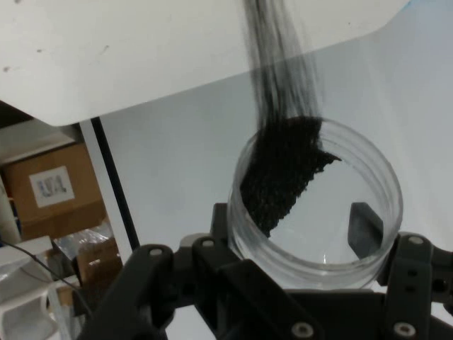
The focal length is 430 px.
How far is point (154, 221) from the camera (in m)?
1.022
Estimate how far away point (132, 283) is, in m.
0.120
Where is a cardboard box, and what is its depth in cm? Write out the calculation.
Position in the image: (50, 188)
Endpoints: (43, 154), (67, 234)
Apparent size = √((67 - 43)² + (234 - 154)²) = 84 px
Real size ≈ 23.0 cm
Depth = focal length × real size / apparent size = 430 × 23.0 / 84 = 117.7 cm
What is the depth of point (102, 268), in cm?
153.7
